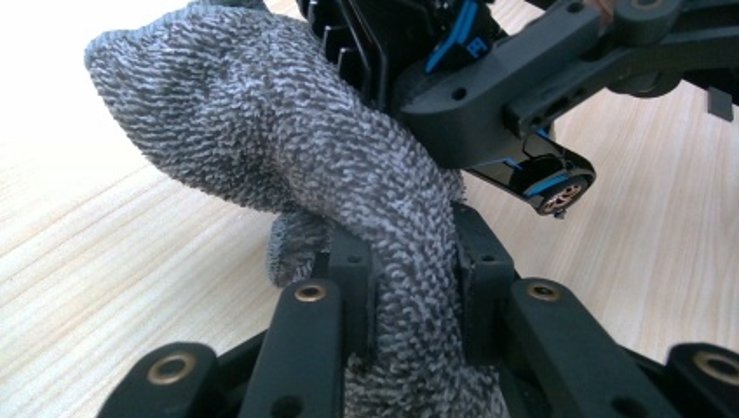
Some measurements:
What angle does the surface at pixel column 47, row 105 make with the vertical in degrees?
approx. 90 degrees
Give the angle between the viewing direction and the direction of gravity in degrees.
approx. 35 degrees
